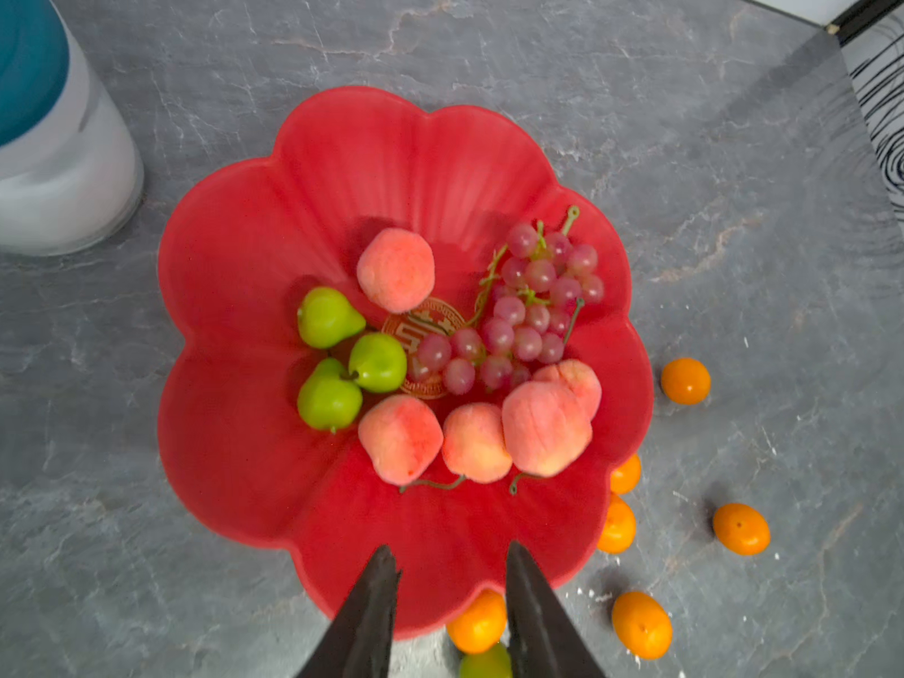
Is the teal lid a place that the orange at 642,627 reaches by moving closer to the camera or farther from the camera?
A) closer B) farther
A)
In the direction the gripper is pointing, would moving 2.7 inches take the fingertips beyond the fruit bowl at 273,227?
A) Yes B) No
B)
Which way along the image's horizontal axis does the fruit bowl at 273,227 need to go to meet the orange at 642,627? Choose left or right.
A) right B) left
A)
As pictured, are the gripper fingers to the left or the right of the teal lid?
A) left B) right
B)
